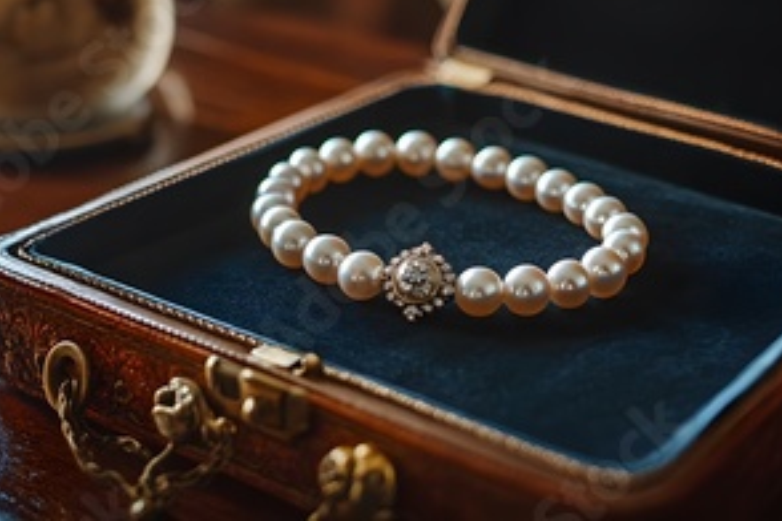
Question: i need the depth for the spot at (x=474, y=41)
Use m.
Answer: Approximately 0.523 metres.

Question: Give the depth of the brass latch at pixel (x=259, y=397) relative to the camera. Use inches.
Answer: Depth: 14.8 inches.

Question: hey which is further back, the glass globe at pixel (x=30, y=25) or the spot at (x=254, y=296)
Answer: It would be the glass globe at pixel (x=30, y=25).

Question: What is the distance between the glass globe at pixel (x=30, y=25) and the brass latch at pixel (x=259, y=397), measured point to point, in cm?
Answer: Approximately 16.3 centimetres.

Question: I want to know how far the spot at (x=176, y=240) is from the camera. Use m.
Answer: It's about 0.453 metres away.

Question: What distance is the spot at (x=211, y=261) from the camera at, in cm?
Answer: Depth: 44.5 centimetres.

